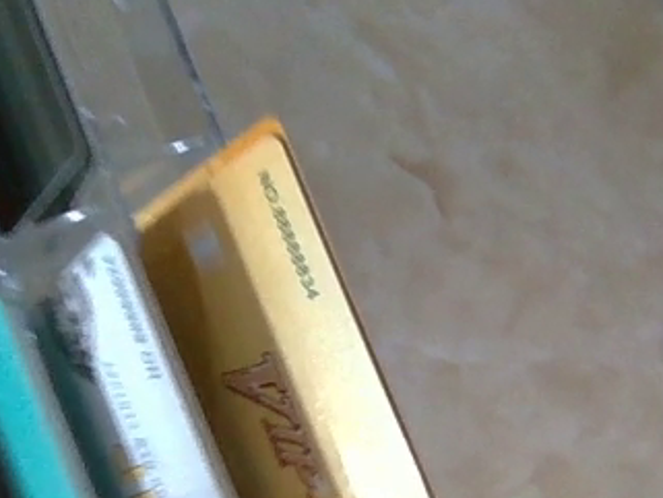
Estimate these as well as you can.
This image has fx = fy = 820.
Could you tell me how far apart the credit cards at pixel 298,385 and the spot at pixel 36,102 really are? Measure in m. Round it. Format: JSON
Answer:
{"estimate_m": 0.08}
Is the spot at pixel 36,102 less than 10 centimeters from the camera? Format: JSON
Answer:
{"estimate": false}
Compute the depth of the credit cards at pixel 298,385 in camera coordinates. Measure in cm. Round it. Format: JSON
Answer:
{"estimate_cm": 15}
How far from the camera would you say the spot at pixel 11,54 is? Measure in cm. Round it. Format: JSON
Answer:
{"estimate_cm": 17}
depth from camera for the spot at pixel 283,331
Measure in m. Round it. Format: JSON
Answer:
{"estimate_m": 0.15}
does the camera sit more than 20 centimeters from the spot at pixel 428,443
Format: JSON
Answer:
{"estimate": true}
